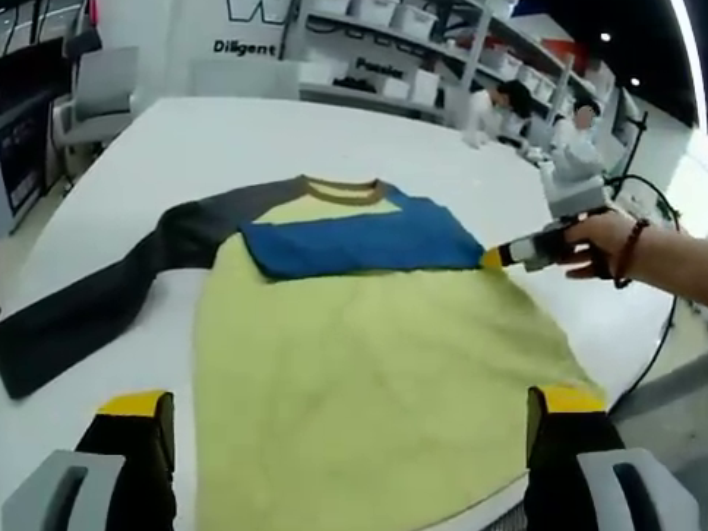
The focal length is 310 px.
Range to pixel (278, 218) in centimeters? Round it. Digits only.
35

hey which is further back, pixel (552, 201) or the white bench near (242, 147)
white bench near (242, 147)

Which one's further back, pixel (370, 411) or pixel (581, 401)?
pixel (370, 411)

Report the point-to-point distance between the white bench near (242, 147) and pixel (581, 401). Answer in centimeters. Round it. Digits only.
60

